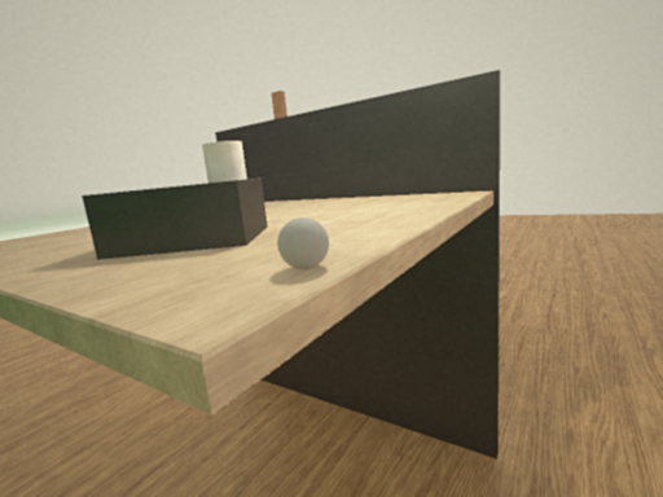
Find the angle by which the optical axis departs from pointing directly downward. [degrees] 78
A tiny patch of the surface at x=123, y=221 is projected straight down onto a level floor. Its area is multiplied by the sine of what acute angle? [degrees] 0
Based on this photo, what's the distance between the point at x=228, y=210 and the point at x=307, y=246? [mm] 168
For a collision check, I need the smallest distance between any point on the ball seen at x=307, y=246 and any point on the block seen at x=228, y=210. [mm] 121
